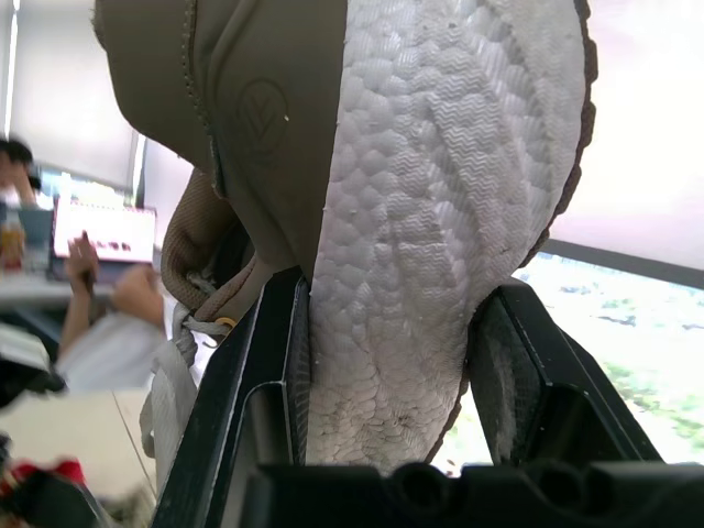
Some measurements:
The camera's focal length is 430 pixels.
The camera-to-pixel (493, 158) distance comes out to 7 centimetres.
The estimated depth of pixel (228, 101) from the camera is 9 centimetres.
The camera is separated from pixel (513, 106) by 7 centimetres.
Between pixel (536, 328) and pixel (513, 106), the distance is 4 centimetres.
